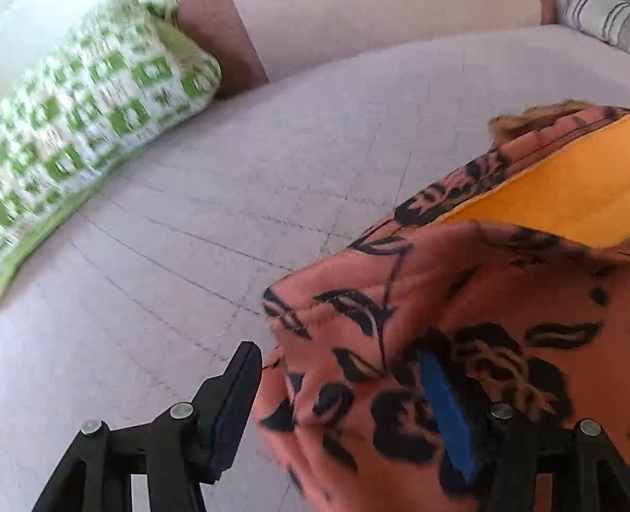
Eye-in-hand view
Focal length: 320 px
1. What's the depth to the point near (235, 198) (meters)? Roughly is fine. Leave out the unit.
0.27
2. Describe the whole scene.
A reddish-orange fabric item with a dark floral print and a yellow-orange inside lies on a pale, quilted-looking surface. A green and white patterned cushion sits at the upper left, and part of a striped fabric item shows at the upper right. Black gripper fingers reach in from the bottom, one of them with a blue part.
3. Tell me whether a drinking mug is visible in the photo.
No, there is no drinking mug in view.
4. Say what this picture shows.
Black gripper fingers are at a reddish-orange floral fabric item on a pale padded surface, with a green and white cushion behind.
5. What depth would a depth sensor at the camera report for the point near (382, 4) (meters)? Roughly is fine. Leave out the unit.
0.41
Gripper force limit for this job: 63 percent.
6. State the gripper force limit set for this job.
63 percent
